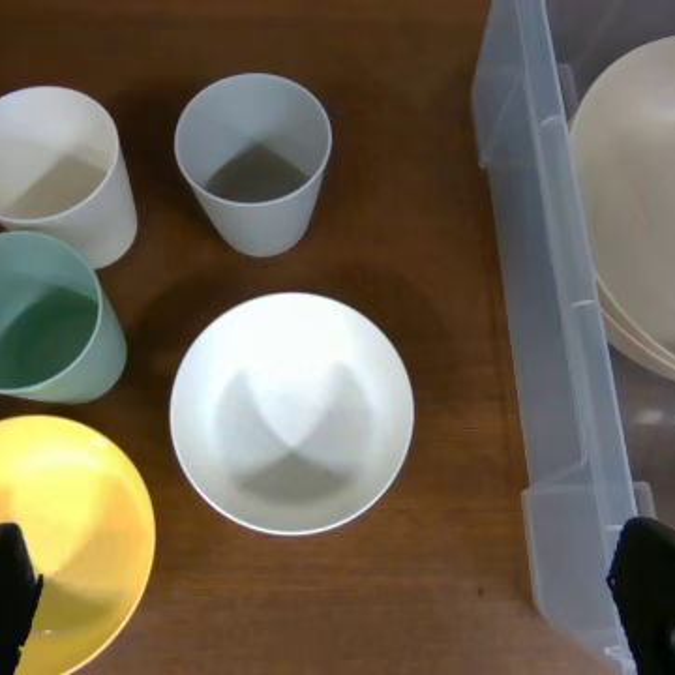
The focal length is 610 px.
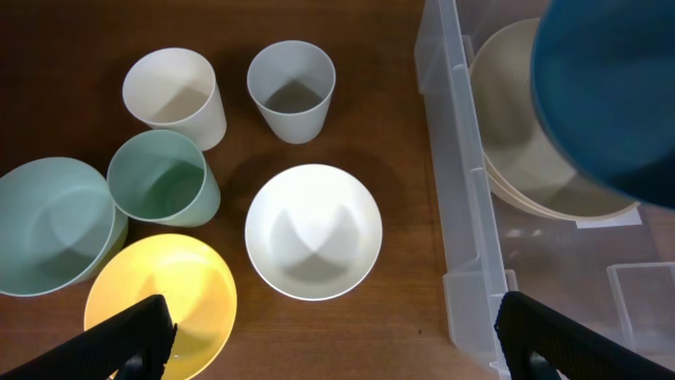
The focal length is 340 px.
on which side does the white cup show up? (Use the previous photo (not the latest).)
left
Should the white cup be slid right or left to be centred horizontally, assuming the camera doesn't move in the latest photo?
right
